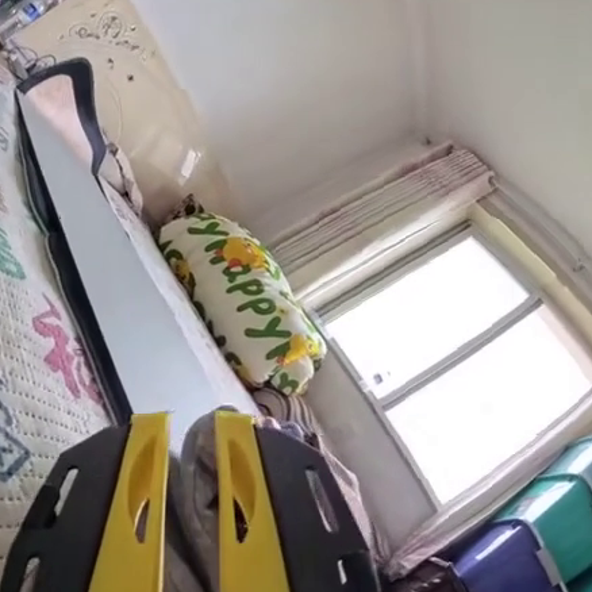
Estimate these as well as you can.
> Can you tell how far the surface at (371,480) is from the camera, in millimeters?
1862 mm
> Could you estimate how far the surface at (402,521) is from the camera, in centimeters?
171.5 cm
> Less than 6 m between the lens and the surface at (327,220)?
yes
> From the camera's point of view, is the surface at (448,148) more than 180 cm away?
yes
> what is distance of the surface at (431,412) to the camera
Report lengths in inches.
87.6 in
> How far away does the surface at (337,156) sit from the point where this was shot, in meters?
2.988 m
